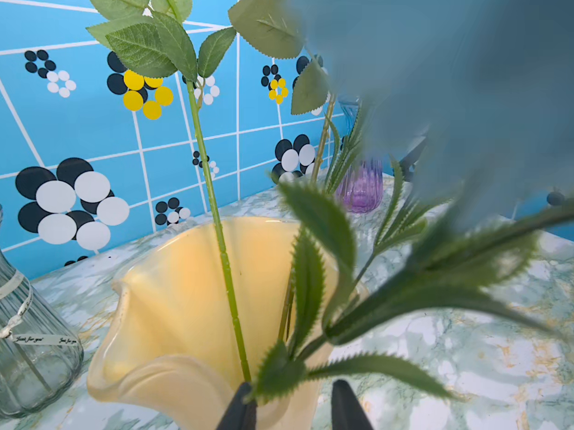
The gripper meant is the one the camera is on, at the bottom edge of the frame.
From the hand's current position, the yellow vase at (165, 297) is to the left.
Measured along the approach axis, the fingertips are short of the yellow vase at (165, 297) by 10.1cm.
